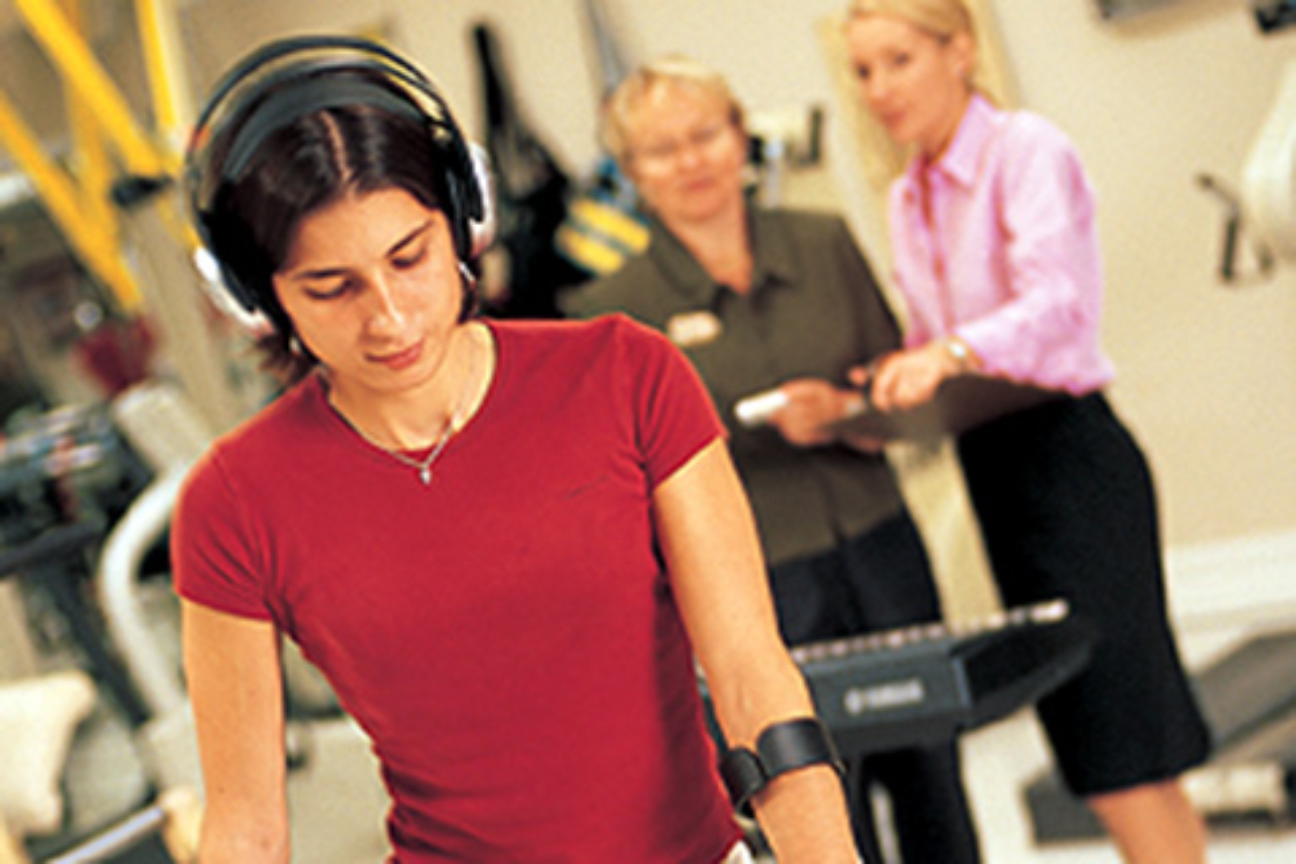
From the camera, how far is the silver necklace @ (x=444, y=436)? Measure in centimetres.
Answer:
151.1 centimetres
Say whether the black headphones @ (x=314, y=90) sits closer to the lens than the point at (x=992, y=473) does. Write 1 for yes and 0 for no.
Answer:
1
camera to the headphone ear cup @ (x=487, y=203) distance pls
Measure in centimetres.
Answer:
155.0 centimetres
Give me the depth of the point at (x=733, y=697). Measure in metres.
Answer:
1.523 metres
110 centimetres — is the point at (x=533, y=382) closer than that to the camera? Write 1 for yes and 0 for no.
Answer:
0
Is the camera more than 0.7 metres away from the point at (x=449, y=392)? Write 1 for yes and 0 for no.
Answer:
1
